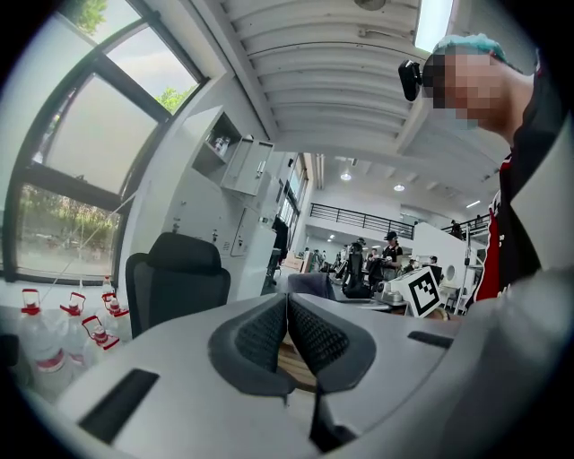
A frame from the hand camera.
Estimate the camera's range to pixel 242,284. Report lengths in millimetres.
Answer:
~1378 mm
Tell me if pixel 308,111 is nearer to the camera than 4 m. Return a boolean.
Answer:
true
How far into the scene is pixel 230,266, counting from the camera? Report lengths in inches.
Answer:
~44.6 in
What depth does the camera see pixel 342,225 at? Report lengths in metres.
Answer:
~5.101 m
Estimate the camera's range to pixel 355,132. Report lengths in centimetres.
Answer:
~167.5 cm
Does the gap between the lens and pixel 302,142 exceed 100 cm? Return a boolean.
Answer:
true
